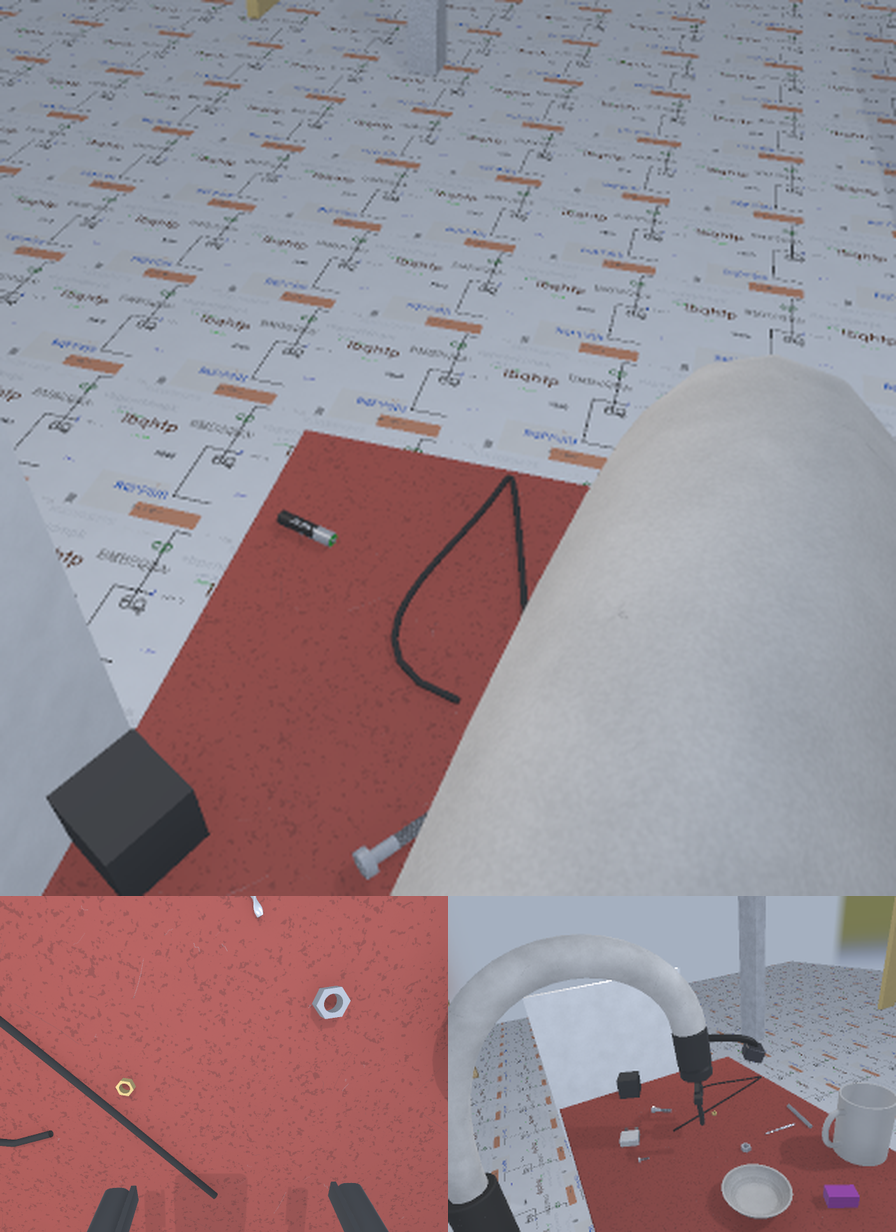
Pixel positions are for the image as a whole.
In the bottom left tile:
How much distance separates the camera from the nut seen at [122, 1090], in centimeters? It's 17.2 cm away.
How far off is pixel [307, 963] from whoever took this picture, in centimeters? The camera is 15.0 cm from pixel [307, 963].
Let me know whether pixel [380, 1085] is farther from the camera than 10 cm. yep
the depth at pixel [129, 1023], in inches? Maybe 6.3 in.
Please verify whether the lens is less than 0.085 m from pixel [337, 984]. nope
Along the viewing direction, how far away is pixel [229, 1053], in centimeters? The depth is 16.7 cm.
